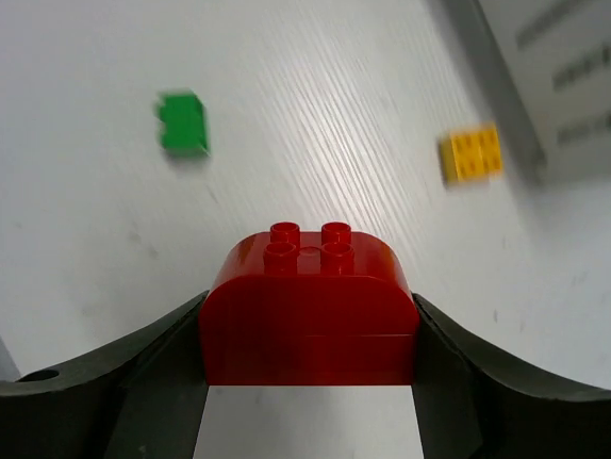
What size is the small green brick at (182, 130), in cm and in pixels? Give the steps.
True size ≈ 4.0 cm
Edges: (179, 92), (185, 157)
Apparent size = √((185 − 179)² + (157 − 92)²) = 65 px
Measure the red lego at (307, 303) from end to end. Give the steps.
True size ≈ 5.8 cm
Edges: (204, 303), (413, 303)
Apparent size = 413 − 204 = 209 px
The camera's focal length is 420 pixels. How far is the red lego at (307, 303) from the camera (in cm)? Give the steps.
Depth = focal length × true size / apparent size = 420 × 5.8 / 209 = 11.7 cm
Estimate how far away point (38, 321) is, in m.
0.26
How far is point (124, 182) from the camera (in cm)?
25.8
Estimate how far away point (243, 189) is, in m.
0.27
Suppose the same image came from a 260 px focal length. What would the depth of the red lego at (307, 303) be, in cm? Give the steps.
Depth = focal length × true size / apparent size = 260 × 5.8 / 209 = 7.2 cm
